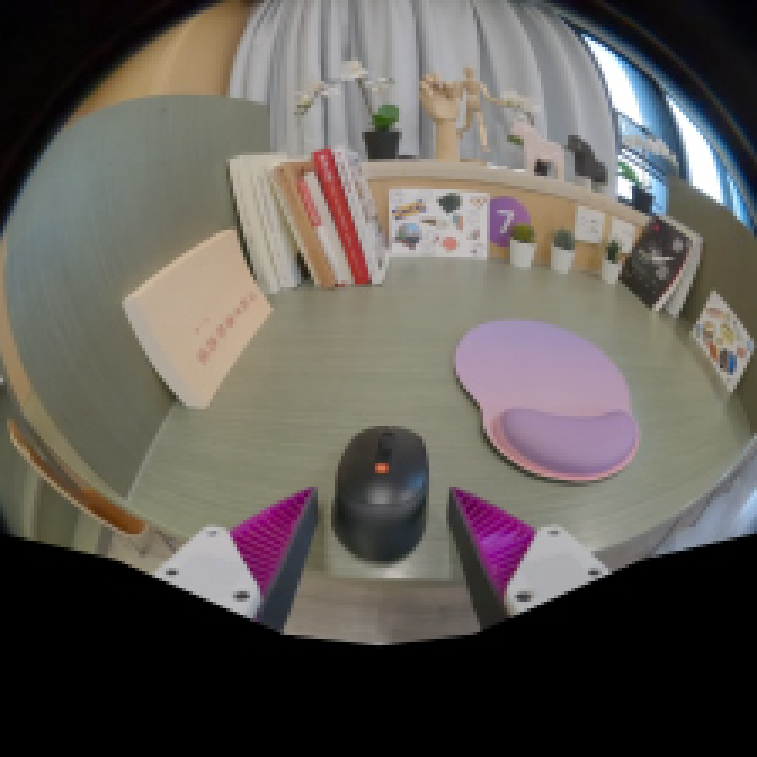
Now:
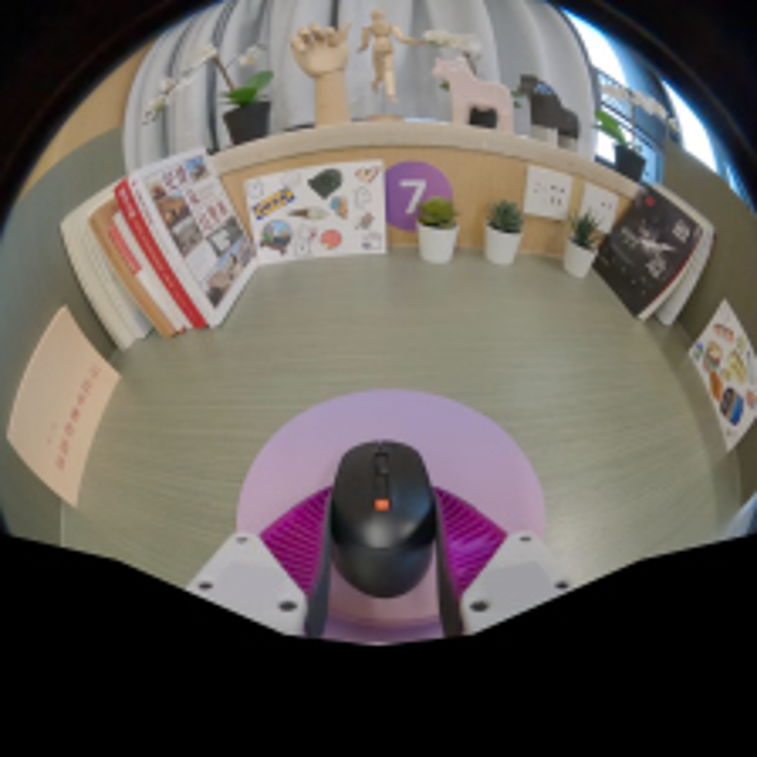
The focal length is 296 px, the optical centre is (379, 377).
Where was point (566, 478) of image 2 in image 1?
[627, 369]
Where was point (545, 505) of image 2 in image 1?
[621, 378]
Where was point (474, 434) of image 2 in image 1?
[576, 342]
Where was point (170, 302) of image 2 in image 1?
[341, 258]
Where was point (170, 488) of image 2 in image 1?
[378, 367]
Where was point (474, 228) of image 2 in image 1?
[543, 247]
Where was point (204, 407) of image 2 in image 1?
[394, 323]
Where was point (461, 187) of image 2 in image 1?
[535, 218]
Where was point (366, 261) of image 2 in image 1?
[472, 263]
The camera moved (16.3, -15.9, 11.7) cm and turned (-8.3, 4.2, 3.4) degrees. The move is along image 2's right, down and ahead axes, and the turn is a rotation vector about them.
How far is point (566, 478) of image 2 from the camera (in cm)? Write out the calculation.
Same point in image 1: (627, 369)
Lens distortion: too large to triangulate
Estimated depth ≈ 19.9 cm
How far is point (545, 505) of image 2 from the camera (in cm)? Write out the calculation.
Same point in image 1: (621, 378)
Lens distortion: too large to triangulate
Estimated depth ≈ 18.7 cm
